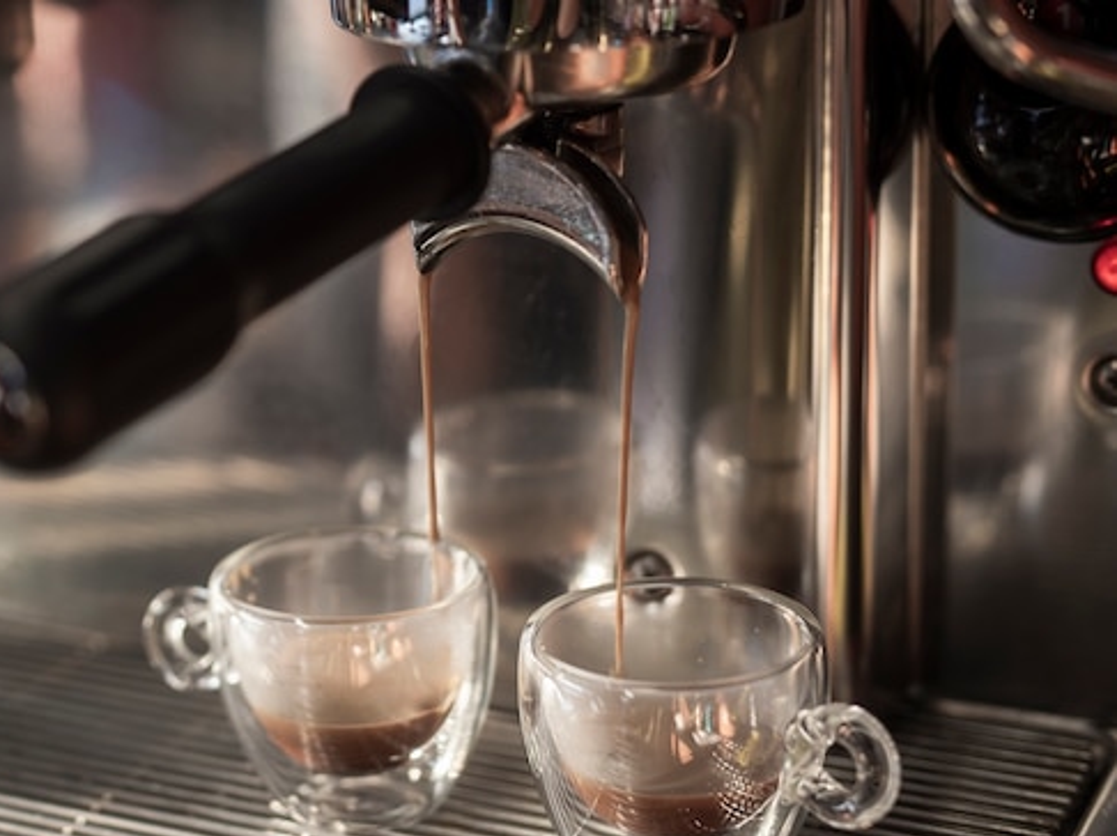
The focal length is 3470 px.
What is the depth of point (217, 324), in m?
0.583
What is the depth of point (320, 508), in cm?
82.9
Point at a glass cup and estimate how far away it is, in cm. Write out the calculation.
Pixel: (690, 736)
Opposite edges: (520, 671), (888, 809)
Size in the image = sqrt((888 - 520)^2 + (809 - 671)^2) = 393 px
True size: about 8.0 cm
Distance from the camera = focal length * true size / size in the image = 3470 * 8.0 / 393 = 70.6 cm
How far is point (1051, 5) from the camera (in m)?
0.692
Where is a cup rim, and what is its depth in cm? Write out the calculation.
Pixel: (676, 584)
Opposite edges: (520, 639), (821, 630)
Size in the image = sqrt((821 - 520)^2 + (639 - 630)^2) = 301 px
True size: about 6.2 cm
Distance from the camera = focal length * true size / size in the image = 3470 * 6.2 / 301 = 71.5 cm
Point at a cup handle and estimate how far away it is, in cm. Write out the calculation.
Pixel: (863, 772)
Opposite edges: (810, 710), (874, 823)
Size in the image = sqrt((874 - 810)^2 + (823 - 710)^2) = 130 px
True size: about 2.6 cm
Distance from the camera = focal length * true size / size in the image = 3470 * 2.6 / 130 = 69.4 cm
